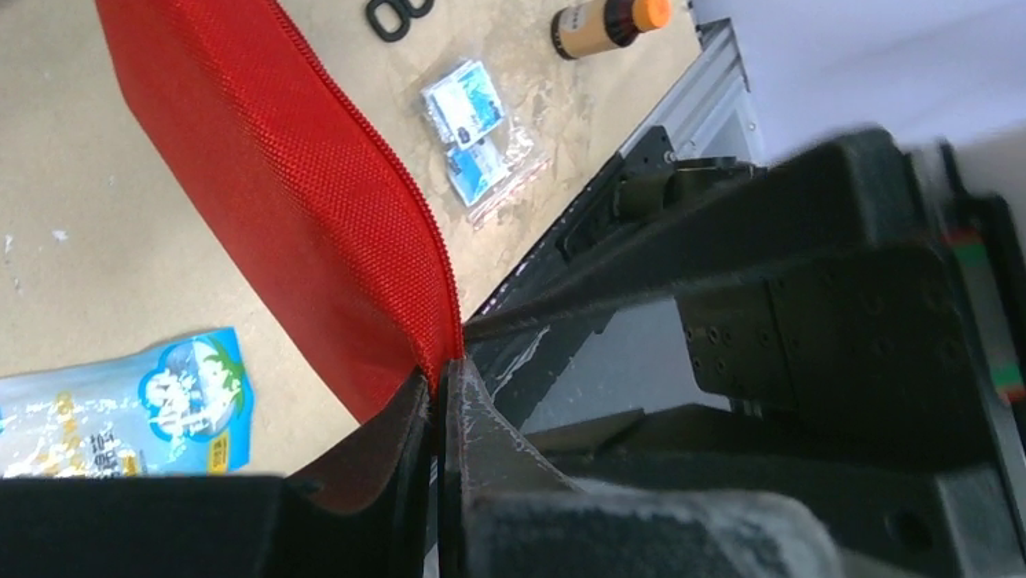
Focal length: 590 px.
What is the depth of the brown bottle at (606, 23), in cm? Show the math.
Real span ≈ 10.3 cm
Edge pixels: (552, 40), (669, 4)
Span in pixels = sqrt((669 - 552)^2 + (40 - 4)^2) = 122 px
Distance = focal length * real span / span in pixels = 590 * 10.3 / 122 = 49.8 cm
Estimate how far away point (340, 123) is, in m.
0.137
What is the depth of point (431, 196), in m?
0.459
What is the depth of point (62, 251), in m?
0.307
